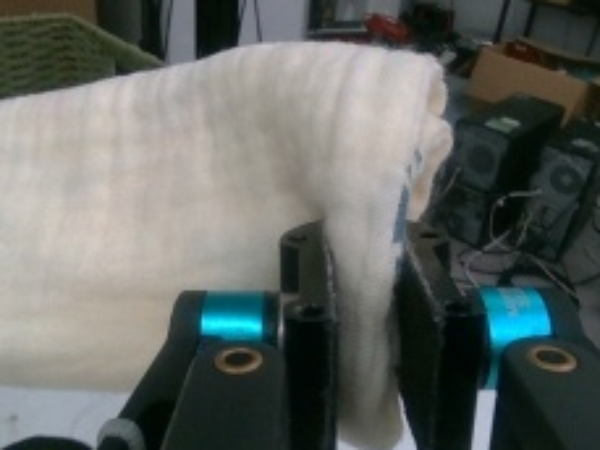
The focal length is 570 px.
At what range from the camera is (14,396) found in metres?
0.320

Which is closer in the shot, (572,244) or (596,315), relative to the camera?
(596,315)

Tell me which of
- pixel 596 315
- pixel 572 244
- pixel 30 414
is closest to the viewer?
pixel 30 414

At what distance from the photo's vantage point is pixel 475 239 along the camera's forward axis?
1.689 meters

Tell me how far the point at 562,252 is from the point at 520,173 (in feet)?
0.859

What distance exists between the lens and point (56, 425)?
1.013 feet

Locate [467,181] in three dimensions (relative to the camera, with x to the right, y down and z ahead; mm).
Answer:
(483, -123, 1647)

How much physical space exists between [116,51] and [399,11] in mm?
3165

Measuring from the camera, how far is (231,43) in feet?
4.656

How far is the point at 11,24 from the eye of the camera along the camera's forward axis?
1.797 ft

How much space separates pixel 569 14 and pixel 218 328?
3.451 meters

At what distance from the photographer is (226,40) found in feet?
4.599

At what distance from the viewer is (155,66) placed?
47.0 cm

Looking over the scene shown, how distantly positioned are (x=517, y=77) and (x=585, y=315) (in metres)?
1.311

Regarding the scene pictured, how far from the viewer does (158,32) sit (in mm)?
1416

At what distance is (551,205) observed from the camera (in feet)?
5.261

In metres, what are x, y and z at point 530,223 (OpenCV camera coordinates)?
(0.670, -0.003, 1.651)

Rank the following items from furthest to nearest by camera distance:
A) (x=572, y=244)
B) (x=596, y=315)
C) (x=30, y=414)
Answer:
(x=572, y=244) > (x=596, y=315) > (x=30, y=414)

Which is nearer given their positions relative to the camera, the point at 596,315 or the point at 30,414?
the point at 30,414

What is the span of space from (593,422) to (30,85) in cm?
63.0

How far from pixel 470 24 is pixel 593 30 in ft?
2.255

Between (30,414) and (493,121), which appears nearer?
(30,414)

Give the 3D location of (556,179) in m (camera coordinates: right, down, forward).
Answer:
(0.710, -0.126, 1.576)
